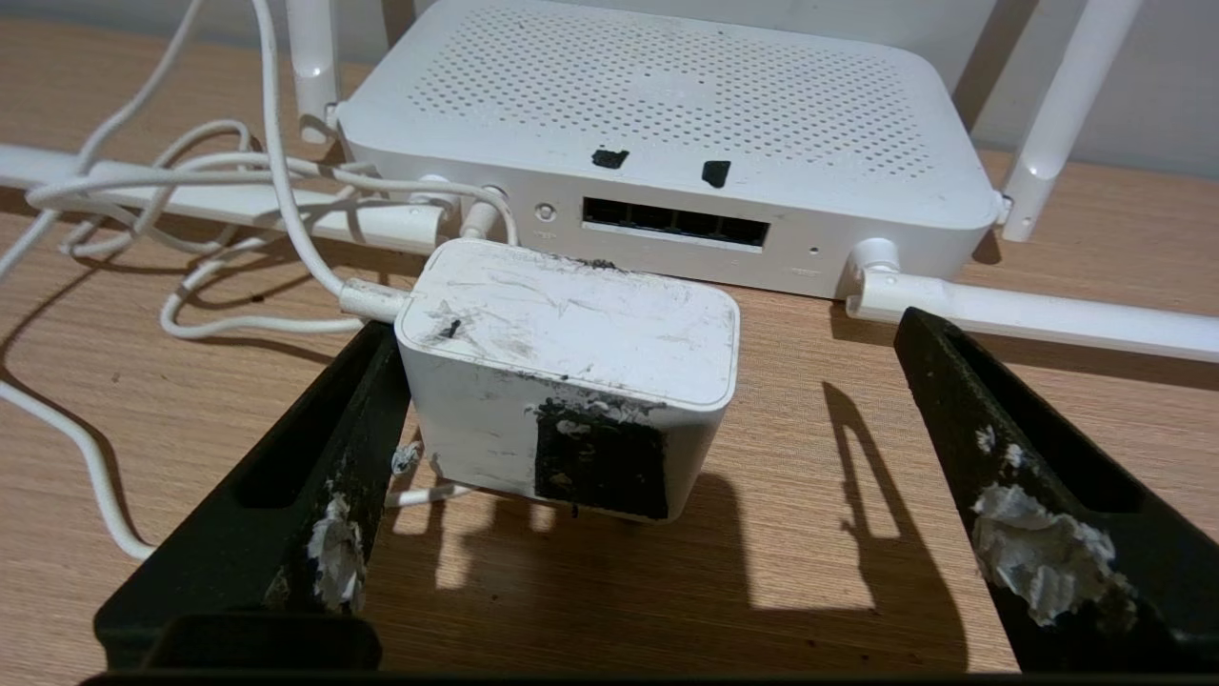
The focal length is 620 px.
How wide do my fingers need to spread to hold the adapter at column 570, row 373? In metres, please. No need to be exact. 0.05 m
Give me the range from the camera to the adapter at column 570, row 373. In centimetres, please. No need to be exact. 9 cm
